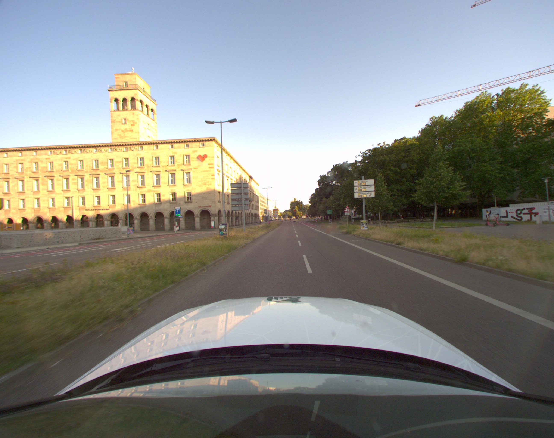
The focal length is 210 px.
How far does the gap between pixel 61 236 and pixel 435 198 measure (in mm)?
35391

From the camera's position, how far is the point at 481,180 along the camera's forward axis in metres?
37.4

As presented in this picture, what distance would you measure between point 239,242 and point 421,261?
28.1ft

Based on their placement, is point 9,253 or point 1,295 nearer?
point 1,295

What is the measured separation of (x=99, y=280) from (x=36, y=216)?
68.3 m

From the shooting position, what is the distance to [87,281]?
444 cm

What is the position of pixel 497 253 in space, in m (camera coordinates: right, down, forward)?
(6.84, 1.12, 6.56)

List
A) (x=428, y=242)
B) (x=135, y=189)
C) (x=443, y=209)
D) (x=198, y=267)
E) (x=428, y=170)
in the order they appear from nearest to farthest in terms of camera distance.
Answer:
1. (x=198, y=267)
2. (x=428, y=242)
3. (x=428, y=170)
4. (x=135, y=189)
5. (x=443, y=209)

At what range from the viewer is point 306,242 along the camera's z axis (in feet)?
45.8

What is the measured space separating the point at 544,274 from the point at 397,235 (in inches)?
358

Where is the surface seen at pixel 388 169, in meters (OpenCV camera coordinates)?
(19.58, -8.60, 37.84)

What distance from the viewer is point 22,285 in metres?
3.04

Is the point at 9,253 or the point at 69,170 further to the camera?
the point at 69,170

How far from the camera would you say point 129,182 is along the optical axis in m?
46.9

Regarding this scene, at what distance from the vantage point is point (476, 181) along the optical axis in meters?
37.9

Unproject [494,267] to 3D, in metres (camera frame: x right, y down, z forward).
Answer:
(5.93, 1.36, 5.77)

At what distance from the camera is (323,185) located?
72.7 metres

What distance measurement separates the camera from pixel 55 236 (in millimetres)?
21664

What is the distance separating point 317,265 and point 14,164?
251 feet

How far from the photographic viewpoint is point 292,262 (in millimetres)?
7396

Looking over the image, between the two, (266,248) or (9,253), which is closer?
(266,248)

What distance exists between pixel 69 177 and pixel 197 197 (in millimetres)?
30210

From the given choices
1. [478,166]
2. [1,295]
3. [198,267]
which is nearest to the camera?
[1,295]
